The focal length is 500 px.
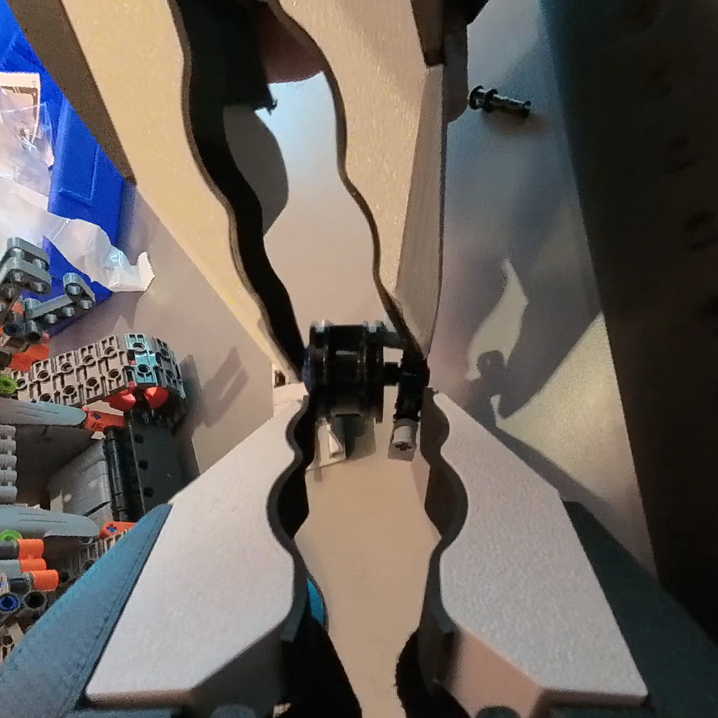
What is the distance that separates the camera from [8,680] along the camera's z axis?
58 millimetres

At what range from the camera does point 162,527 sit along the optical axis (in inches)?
3.31

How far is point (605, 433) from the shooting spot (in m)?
0.139

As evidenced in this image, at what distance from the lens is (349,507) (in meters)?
0.193

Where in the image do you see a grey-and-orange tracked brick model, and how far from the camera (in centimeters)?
(32, 449), 25.3 centimeters

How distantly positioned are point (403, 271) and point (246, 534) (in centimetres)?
7.2

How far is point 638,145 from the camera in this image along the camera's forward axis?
0.138 metres

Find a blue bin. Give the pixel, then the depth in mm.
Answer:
[32, 113], 411 mm

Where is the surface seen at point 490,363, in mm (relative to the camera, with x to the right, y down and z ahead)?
(45, 4, 171)

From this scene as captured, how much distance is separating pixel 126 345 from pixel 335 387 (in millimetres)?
182

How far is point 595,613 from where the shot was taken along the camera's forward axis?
2.58 inches

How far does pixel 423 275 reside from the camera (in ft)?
0.421

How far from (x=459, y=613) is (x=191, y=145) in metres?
0.117

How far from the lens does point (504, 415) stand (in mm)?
161

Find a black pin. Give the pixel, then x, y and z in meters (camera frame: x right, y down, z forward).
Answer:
[498,100], at (0.049, -0.085, 0.194)

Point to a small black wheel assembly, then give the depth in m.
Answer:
(348,371), 0.141 m

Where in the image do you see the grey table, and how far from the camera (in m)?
(503,217), 0.186 m

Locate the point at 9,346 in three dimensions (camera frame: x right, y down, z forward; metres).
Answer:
(-0.149, -0.002, 0.222)
